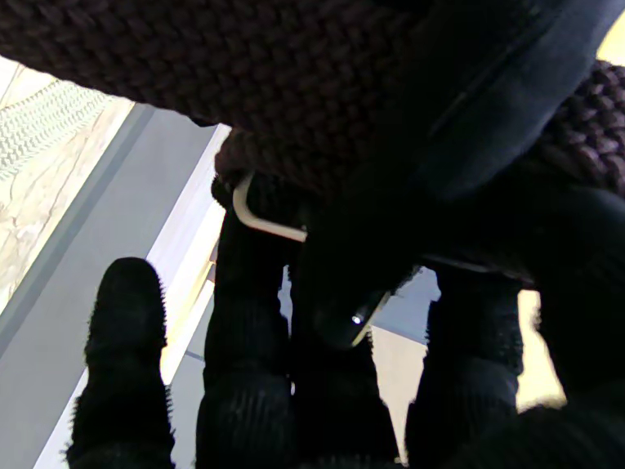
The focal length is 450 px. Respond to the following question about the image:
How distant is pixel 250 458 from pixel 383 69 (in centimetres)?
7.9

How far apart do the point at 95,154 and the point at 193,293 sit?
166mm

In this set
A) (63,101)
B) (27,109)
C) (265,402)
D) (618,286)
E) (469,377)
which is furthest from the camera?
(63,101)

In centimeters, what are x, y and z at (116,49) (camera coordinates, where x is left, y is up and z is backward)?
(3.7, 3.5, -8.3)

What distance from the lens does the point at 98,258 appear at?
1.351ft

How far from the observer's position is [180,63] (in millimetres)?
86

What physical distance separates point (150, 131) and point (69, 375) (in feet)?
0.790

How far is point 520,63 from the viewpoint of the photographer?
6.6cm

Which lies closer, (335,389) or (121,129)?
(335,389)

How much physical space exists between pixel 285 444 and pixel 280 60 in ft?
0.249

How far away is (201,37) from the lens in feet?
0.275

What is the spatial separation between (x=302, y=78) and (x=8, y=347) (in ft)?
1.325

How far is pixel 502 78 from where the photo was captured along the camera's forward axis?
0.067 metres

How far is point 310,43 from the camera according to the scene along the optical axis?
8.6 centimetres

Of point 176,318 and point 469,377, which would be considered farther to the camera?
point 176,318

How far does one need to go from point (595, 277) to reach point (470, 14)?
4.4 centimetres

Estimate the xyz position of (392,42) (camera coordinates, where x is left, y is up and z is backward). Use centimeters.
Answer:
(-1.6, 3.8, -8.6)

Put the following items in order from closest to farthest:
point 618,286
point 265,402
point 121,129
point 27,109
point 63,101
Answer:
point 618,286 < point 265,402 < point 27,109 < point 63,101 < point 121,129

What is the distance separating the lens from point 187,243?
1.398 feet

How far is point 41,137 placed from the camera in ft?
0.880

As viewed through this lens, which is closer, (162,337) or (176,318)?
(162,337)

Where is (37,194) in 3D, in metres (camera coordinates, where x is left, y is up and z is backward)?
(0.216, 0.032, -0.355)

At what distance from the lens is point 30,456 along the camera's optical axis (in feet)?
1.167
